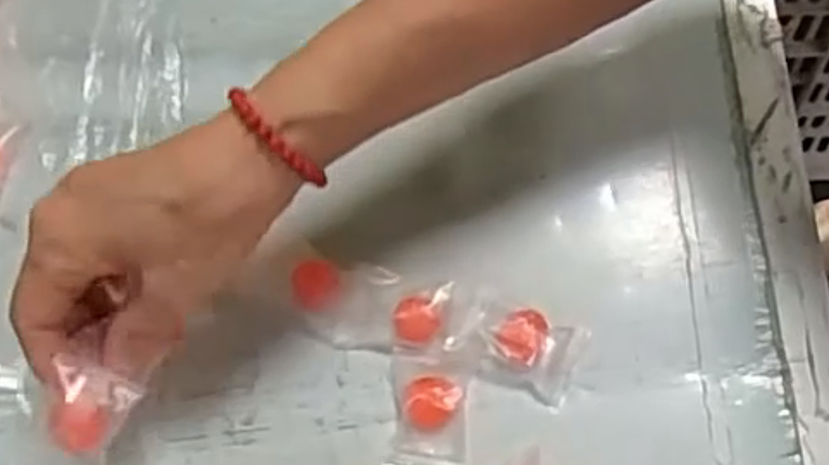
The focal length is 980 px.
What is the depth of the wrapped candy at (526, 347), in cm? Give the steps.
Opposite edges: (479, 329), (573, 371)
Actual span: about 4.3 cm
Apparent span = sqrt((573 - 479)^2 + (371 - 329)^2) = 103 px
Depth = focal length * actual span / apparent span = 980 * 4.3 / 103 = 40.9 cm
